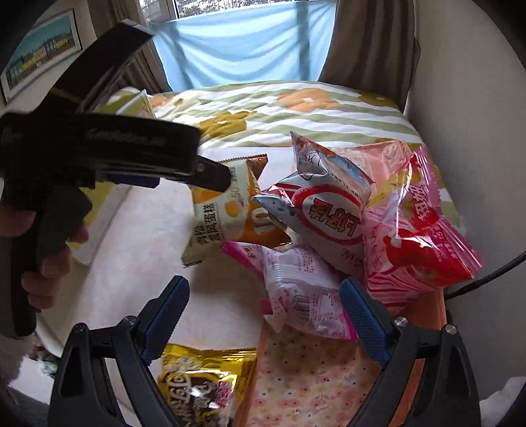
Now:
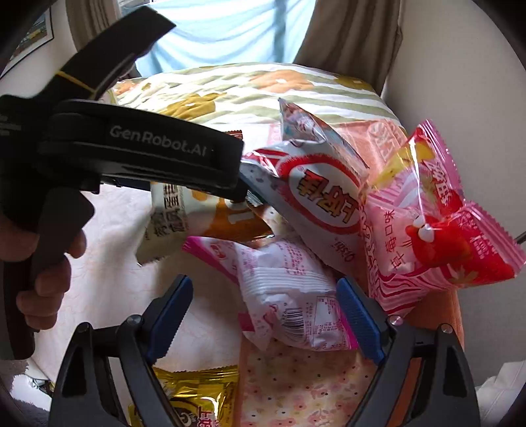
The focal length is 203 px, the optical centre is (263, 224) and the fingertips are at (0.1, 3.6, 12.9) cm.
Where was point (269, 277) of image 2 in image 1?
[285, 271]
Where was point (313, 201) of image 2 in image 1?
[322, 221]
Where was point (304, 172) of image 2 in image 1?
[313, 200]
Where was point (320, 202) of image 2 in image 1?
[328, 222]
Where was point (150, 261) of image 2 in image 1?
[194, 263]
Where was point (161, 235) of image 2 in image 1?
[202, 242]
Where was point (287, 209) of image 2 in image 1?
[302, 229]
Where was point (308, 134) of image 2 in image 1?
[316, 167]
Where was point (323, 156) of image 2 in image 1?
[327, 187]
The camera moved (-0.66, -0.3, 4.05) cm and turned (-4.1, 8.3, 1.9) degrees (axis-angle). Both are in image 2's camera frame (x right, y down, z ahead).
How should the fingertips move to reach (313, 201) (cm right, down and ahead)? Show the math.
In image 1: (322, 221)
Lens distortion: small
Without the rotation = (322, 221) rotated by (4.1, -8.3, -1.9) degrees = (291, 205)
Disparity in x = 291 − 313 = -22 px
Pixels from centre = 291 − 263 = 28 px
Depth = (focal length × move right − pixels from centre × move ahead) / disparity = (203 × (-0.66) − 28 × 4.05) / (-22) = (-133.98 − 113.4) / (-22) = -247.38 / (-22) = 11.2 cm
Right of the camera = (x − centre x) × depth / focal length = (313 − 263) × 11.2 / 203 = 2.8 cm
Down from the camera = (y − centre y) × depth / focal length = (201 − 224) × 11.2 / 203 = -1.3 cm
Offset = (right, down, depth) − fingertips = (2.8, -1.3, 11.2) − (0.1, 3.6, 12.9) = (2.7, -4.9, -1.7) cm
Between the fingers? no
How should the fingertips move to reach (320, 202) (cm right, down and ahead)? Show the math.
In image 1: (328, 222)
Lens distortion: small
Without the rotation = (328, 222) rotated by (4.1, -8.3, -1.9) degrees = (297, 206)
Disparity in x = 297 − 320 = -23 px
Pixels from centre = 297 − 263 = 34 px
Depth = (focal length × move right − pixels from centre × move ahead) / disparity = (203 × (-0.66) − 34 × 4.05) / (-23) = (-133.98 − 137.7) / (-23) = -271.68 / (-23) = 11.8 cm
Right of the camera = (x − centre x) × depth / focal length = (320 − 263) × 11.8 / 203 = 3.3 cm
Down from the camera = (y − centre y) × depth / focal length = (202 − 224) × 11.8 / 203 = -1.3 cm
Offset = (right, down, depth) − fingertips = (3.3, -1.3, 11.8) − (0.1, 3.6, 12.9) = (3.2, -4.9, -1.1) cm
Between the fingers? no
